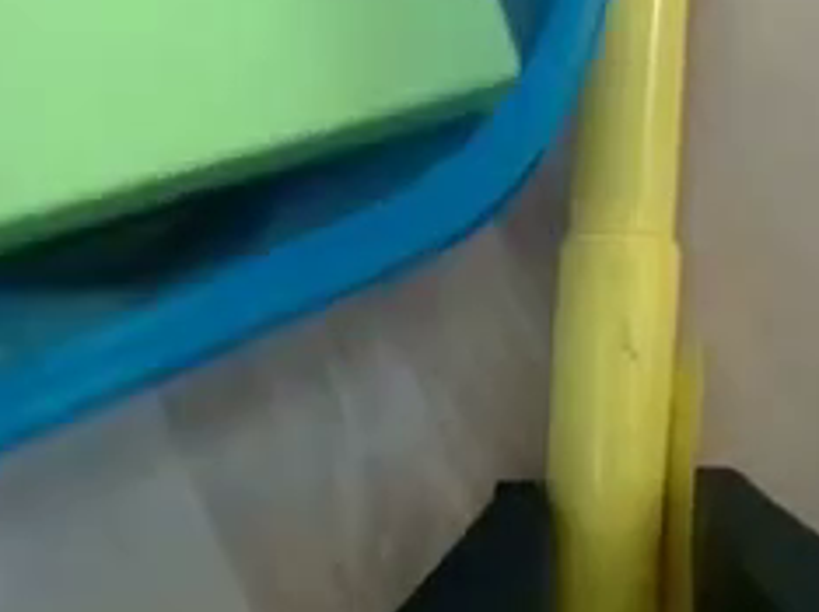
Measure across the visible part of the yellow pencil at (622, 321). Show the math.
Actual size ≈ 1.2 cm
Edges: (553, 320), (682, 322)
Apparent size = √((682 − 553)² + (322 − 320)²) = 129 px
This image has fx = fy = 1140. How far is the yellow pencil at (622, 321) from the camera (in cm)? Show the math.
Depth = focal length × actual size ÷ apparent size = 1140 × 1.2 ÷ 129 = 10.6 cm
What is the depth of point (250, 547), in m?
0.114
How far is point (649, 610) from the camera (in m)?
0.103
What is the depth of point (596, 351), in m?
0.105
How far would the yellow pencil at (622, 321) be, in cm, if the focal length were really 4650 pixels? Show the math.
Depth = focal length × actual size ÷ apparent size = 4650 × 1.2 ÷ 129 = 43.3 cm
